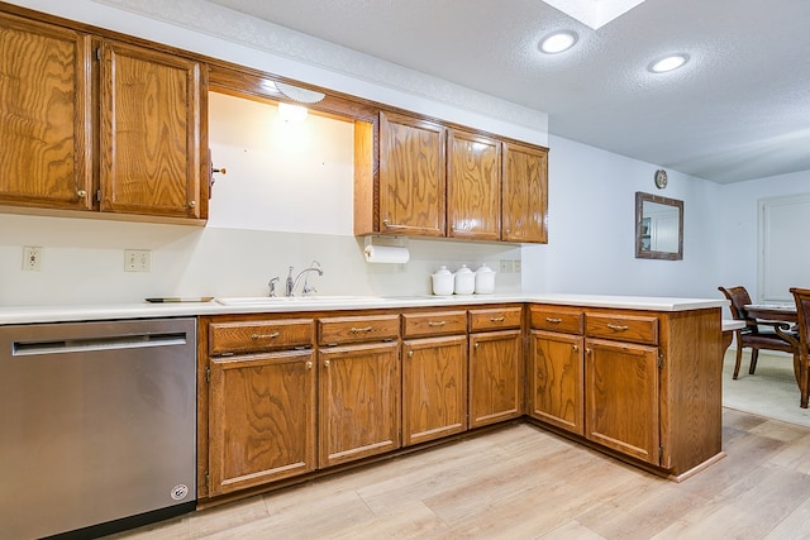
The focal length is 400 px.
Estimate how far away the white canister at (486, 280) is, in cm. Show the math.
Endpoints: (485, 263), (485, 294)
Real span: about 24.3 cm
Apparent span = 294 - 263 = 31 px
Distance = focal length * real span / apparent span = 400 * 24.3 / 31 = 313.5 cm
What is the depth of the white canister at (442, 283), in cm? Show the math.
Endpoints: (442, 266), (442, 296)
Real span: about 22.7 cm
Apparent span = 296 - 266 = 30 px
Distance = focal length * real span / apparent span = 400 * 22.7 / 30 = 302.7 cm
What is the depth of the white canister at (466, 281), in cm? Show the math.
Endpoints: (464, 264), (464, 295)
Real span: about 23.5 cm
Apparent span = 295 - 264 = 31 px
Distance = focal length * real span / apparent span = 400 * 23.5 / 31 = 303.2 cm
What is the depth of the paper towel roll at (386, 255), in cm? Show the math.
Endpoints: (363, 253), (410, 256)
Real span: about 31.5 cm
Apparent span = sqrt((410 - 363)^2 + (256 - 253)^2) = 47 px
Distance = focal length * real span / apparent span = 400 * 31.5 / 47 = 268.1 cm
